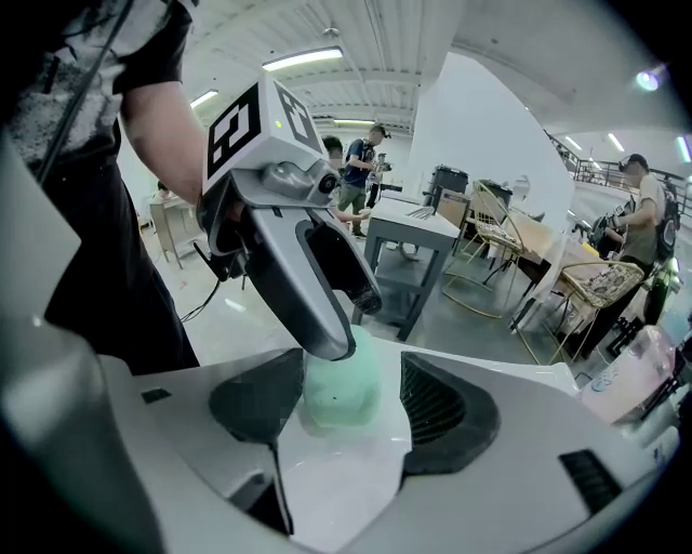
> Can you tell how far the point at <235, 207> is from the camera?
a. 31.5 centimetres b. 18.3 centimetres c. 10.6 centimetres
c
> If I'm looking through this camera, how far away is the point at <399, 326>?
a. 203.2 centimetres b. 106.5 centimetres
b
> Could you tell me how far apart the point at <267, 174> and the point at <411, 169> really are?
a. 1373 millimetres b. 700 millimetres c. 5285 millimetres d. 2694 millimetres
d
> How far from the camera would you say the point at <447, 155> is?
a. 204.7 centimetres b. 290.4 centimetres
a
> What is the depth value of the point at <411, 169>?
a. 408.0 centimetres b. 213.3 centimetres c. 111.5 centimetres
b
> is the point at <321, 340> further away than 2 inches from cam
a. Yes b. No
a
